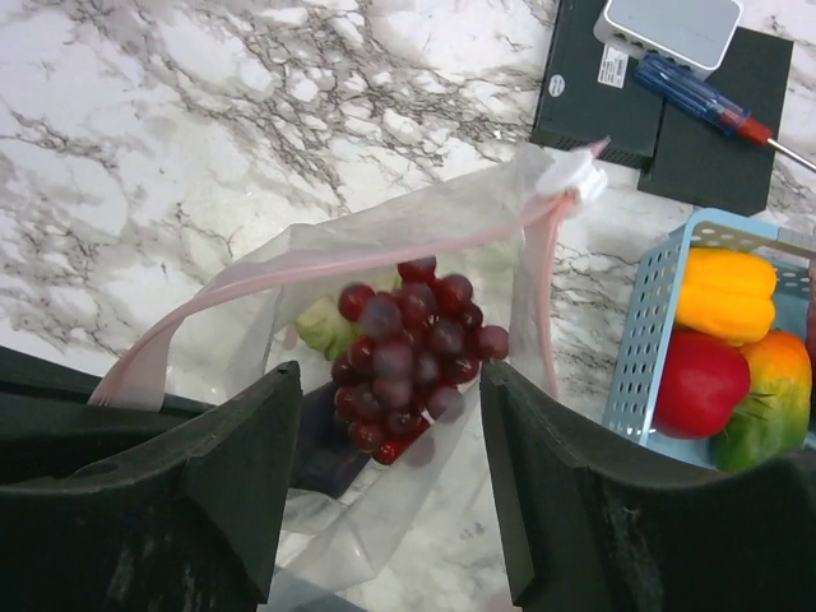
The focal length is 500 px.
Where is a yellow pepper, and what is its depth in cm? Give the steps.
Position in the image: (729, 286)
Opposite edges: (720, 338), (738, 252)
Span in pixels = sqrt((738 - 720)**2 + (338 - 252)**2) = 88 px
Physical span ~ 6.5 cm
Depth = focal length * physical span / span in pixels = 500 * 6.5 / 88 = 36.9 cm
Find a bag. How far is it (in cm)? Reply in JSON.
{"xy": [253, 306], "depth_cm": 40.9}
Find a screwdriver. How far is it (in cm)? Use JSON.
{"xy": [658, 73], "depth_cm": 40.7}
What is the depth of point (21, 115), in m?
0.420
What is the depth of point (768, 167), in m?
0.414
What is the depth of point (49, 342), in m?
0.399
